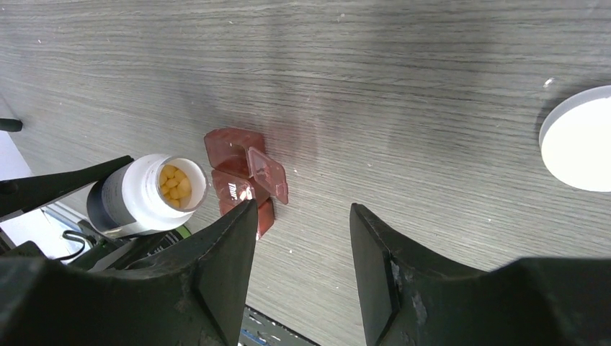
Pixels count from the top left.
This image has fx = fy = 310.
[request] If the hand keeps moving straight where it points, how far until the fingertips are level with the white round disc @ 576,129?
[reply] 0.2 inches
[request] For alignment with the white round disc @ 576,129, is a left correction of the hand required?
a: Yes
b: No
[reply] b
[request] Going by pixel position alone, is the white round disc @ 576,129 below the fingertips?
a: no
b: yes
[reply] a
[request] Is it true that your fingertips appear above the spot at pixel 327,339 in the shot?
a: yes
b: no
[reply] a
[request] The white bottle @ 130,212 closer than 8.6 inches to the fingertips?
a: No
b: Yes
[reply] b
